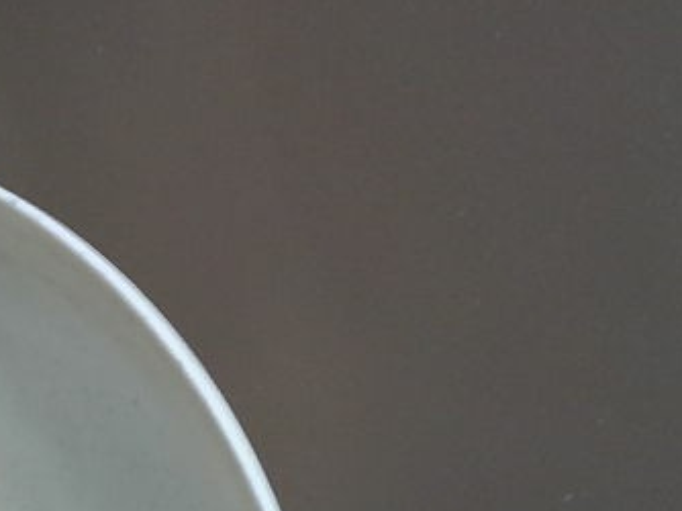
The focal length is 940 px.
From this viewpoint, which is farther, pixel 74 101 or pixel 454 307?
pixel 74 101

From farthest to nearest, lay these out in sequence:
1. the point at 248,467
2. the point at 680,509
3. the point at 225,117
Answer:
the point at 225,117 > the point at 680,509 > the point at 248,467

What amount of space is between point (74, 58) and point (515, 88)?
144mm

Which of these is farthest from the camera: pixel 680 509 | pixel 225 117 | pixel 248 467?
pixel 225 117

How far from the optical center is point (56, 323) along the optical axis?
175mm

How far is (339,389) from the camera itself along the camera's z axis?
29.1 cm

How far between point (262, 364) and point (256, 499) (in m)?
0.127

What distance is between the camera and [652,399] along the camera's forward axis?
27.2cm

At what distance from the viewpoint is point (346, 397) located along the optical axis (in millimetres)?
291

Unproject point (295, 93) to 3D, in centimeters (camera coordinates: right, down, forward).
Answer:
(-1.4, -5.0, 29.0)

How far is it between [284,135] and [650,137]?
4.09 inches

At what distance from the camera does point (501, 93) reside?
0.275m

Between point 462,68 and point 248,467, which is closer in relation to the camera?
point 248,467

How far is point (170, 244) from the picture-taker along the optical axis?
0.989ft

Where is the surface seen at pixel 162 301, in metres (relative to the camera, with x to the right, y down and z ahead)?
(-0.058, 0.015, 0.303)

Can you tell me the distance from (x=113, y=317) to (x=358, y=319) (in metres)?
0.126

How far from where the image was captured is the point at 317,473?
294mm

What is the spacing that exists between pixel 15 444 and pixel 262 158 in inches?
5.37

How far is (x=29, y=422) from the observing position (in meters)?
0.180

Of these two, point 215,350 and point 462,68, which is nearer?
point 462,68

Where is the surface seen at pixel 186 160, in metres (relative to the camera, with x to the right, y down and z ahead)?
(-0.049, -0.031, 0.299)

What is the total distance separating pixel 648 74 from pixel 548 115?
28 millimetres

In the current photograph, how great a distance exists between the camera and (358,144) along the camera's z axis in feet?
0.937
